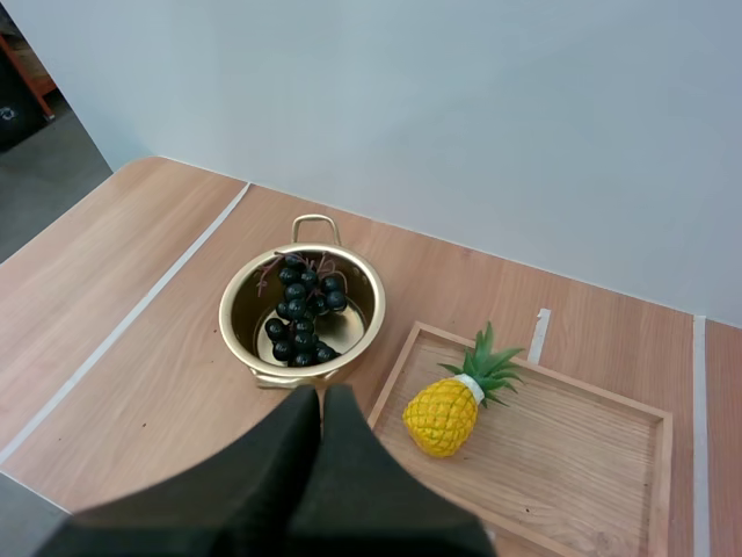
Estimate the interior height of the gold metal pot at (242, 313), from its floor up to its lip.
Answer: 66 mm
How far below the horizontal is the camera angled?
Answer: 51°
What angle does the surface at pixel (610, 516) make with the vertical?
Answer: 89°
